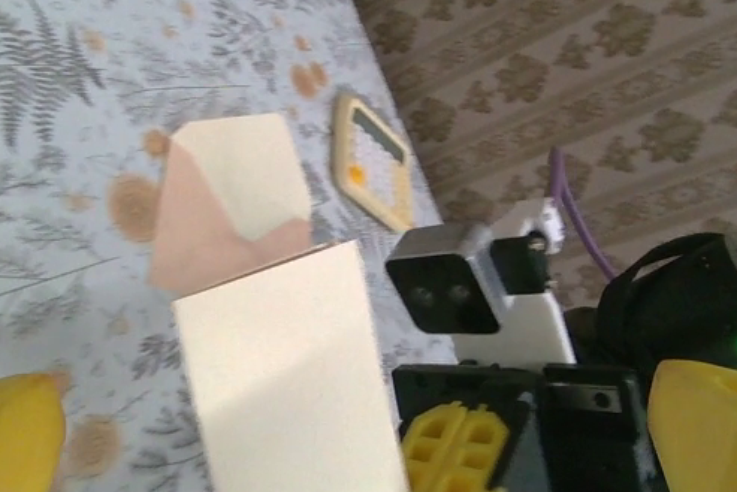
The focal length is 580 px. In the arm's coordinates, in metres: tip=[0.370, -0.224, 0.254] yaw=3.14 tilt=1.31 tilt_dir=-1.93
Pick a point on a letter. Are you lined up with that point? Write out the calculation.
Letter: at (289, 407)
Where the gripper would land, going straight down: below the picture
Offset right in the picture ≈ 0.038 m
Offset up in the picture ≈ 0.018 m
Picture right, in the arm's axes = (cos(yaw), sin(yaw)) = (cos(3.14), sin(3.14)) = (-1.000, 0.002)
Picture up, in the arm's axes = (-sin(yaw), cos(yaw)) = (-0.002, -1.000)
Move = offset right · picture right + offset up · picture up = 0.038 · (-1.000, 0.002) + 0.018 · (-0.002, -1.000) = (-0.038, -0.018) m
Target = tip + move = (0.370, -0.224) + (-0.038, -0.018) = (0.332, -0.242) m
Distance to move = √((-0.038)² + (-0.018)²) = 0.042 m
Lined up (within 0.02 m)? 0.042 ≥ 0.02, so no
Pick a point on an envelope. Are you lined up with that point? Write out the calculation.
Envelope: at (221, 198)
Where the gripper would land, going straight down: below the picture
Offset right in the picture ≈ 0.146 m
Offset up in the picture ≈ 0.241 m
Picture right, in the arm's axes = (cos(yaw), sin(yaw)) = (cos(3.14), sin(3.14)) = (-1.000, 0.002)
Picture up, in the arm's axes = (-sin(yaw), cos(yaw)) = (-0.002, -1.000)
Move = offset right · picture right + offset up · picture up = 0.146 · (-1.000, 0.002) + 0.241 · (-0.002, -1.000) = (-0.146, -0.241) m
Target = tip + move = (0.370, -0.224) + (-0.146, -0.241) = (0.224, -0.465) m
Distance to move = √((-0.146)² + (-0.241)²) = 0.282 m
Lined up (within 0.02 m)? 0.282 ≥ 0.02, so no
